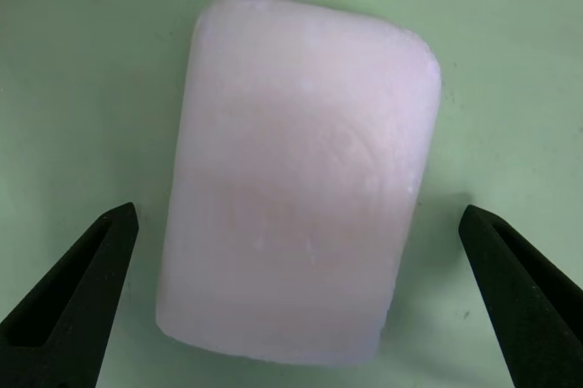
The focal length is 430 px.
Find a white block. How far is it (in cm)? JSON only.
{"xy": [296, 183], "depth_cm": 10.4}
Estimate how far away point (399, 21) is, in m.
0.13
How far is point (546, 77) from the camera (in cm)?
12.9
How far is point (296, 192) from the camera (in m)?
0.10
